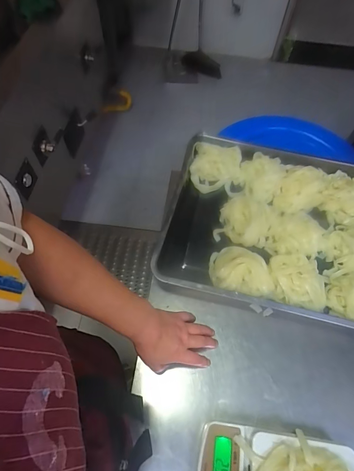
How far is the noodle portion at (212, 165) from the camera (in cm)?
71.1
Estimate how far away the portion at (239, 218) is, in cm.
64.0
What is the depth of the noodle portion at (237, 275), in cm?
58.7
